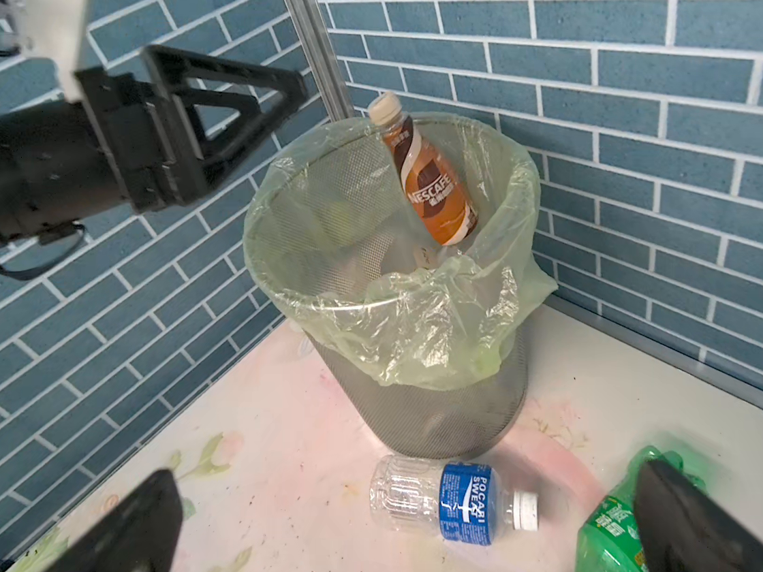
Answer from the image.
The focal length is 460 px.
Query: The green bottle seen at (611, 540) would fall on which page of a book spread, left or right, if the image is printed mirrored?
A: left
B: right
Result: A
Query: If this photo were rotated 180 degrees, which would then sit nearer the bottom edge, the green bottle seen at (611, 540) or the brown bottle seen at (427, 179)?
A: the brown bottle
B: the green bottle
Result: A
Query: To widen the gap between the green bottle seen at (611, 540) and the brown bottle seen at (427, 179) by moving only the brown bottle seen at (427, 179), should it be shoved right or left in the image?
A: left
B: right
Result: A
